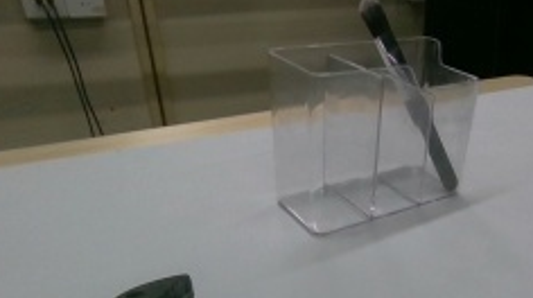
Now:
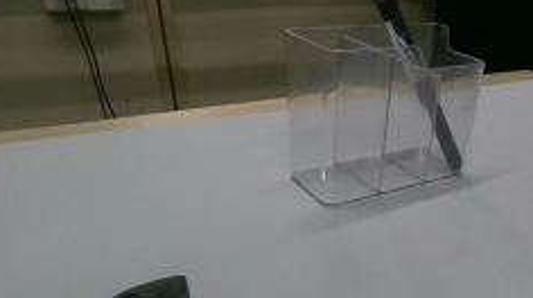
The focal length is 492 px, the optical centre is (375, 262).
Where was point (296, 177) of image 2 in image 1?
[284, 202]
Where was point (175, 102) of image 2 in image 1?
[161, 111]
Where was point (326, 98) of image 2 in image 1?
[312, 119]
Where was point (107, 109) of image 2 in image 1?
[93, 123]
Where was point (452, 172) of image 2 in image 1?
[447, 193]
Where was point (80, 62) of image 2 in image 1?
[62, 70]
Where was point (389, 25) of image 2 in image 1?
[378, 42]
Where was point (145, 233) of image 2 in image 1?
[122, 270]
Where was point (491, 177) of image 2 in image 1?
[488, 195]
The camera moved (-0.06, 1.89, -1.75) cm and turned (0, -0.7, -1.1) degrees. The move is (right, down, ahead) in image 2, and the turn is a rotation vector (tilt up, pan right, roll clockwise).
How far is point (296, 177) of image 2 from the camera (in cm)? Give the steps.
In image 1: (284, 202)
Lens distortion: small
With the camera's turn undone = (284, 202) rotated by (0, 0.7, 1.1) degrees = (291, 200)
Parallax in y = 200 - 177 = 23 px
Pixels from centre = 200 - 262 = -62 px
Depth = (focal length * move down - pixels from centre * move ahead) / parallax = (492 * 1.89 - (-62) * (-1.75)) / 23 = (929.88 - 108.5) / 23 = 821.38 / 23 = 35.7 cm
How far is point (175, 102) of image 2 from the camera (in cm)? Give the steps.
In image 1: (161, 111)
Lens distortion: small
With the camera's turn undone = (161, 111) rotated by (0, 0.7, 1.1) degrees = (171, 108)
Parallax in y = 108 - 102 = 6 px, too small to triangulate
Depth ~ 146.2 cm
